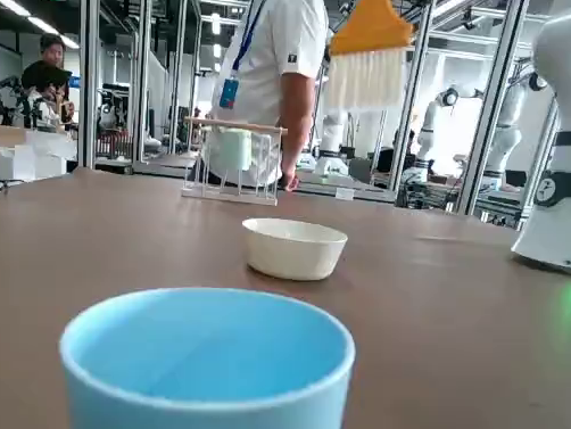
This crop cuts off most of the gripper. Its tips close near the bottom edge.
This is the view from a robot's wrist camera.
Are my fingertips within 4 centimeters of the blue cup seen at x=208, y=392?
Yes
